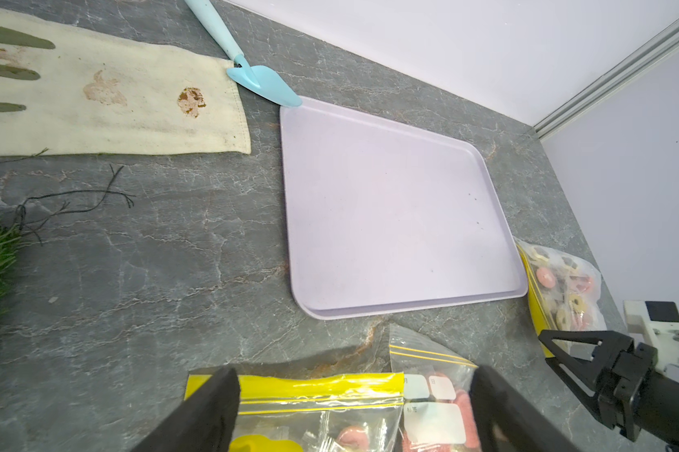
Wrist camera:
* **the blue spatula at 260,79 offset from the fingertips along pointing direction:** 13.1 inches
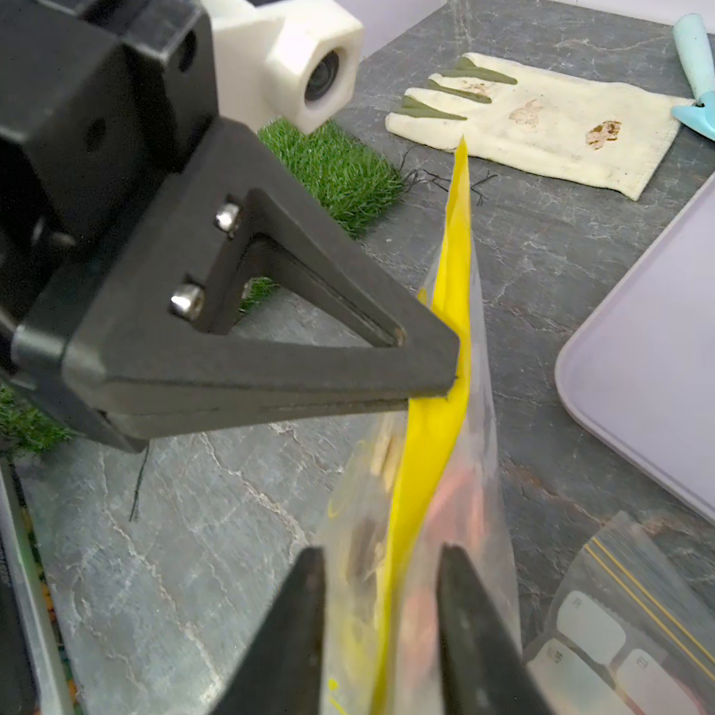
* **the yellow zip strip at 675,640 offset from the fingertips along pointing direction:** 2.8 inches
